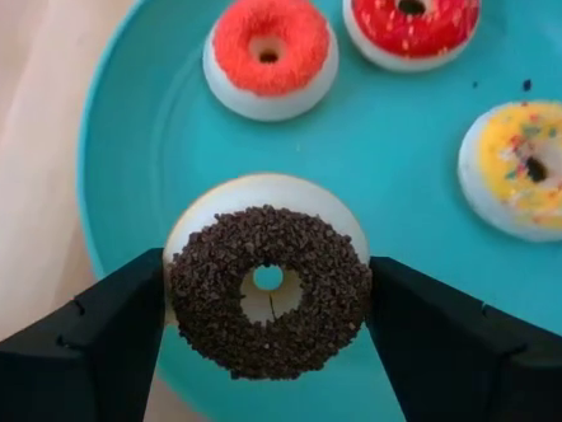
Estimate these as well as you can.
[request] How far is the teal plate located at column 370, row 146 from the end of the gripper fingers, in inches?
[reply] Approximately 2.9 inches
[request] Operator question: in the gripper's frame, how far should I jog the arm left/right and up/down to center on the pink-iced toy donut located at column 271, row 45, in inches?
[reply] 0.2 inches to the right; 2.2 inches up
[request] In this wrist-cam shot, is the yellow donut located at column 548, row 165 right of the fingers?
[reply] Yes
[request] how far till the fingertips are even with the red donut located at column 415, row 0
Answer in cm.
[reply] Approximately 7.5 centimetres
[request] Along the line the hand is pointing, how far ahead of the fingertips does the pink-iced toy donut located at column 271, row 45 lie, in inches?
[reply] Approximately 2.6 inches
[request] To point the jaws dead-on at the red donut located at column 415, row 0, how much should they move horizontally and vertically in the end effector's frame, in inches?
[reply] 2.3 inches to the right; 2.9 inches up
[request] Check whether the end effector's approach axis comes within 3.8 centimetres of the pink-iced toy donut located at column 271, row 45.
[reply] No
